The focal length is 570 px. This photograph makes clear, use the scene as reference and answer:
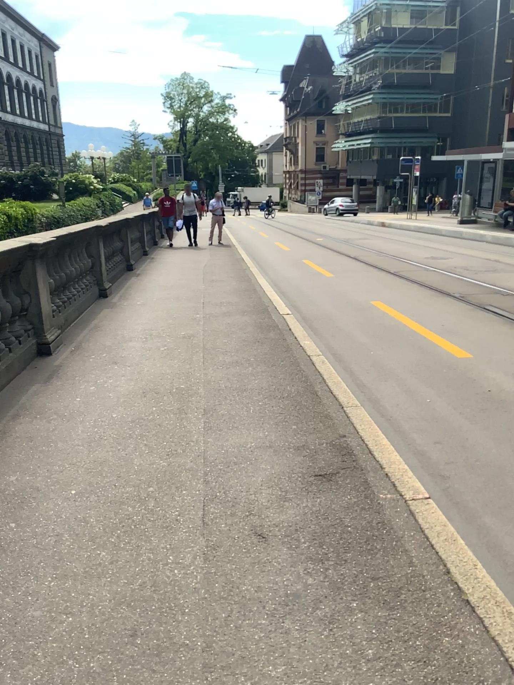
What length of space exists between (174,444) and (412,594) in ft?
5.57

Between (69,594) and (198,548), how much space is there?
54 centimetres

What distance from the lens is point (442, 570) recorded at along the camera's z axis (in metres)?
2.30

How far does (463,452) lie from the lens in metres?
3.50

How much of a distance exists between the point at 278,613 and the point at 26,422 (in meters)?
2.31

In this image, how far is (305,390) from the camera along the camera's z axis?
4.37 metres

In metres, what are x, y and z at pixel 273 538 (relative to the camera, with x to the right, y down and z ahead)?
(0.08, 0.89, 2.50)

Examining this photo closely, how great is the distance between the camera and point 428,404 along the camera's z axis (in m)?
4.30

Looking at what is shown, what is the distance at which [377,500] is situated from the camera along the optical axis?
281cm

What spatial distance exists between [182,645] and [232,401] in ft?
7.48

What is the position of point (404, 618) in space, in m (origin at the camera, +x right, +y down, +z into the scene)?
(0.53, 1.01, 2.03)

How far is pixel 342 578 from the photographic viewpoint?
2.24 m

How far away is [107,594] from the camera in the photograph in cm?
214

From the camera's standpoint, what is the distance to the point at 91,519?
263 cm

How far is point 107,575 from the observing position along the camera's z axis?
7.38ft

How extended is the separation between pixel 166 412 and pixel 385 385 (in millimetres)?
1859

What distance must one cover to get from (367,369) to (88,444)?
256 cm

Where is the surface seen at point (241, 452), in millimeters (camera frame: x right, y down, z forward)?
(-88, 688, 3330)
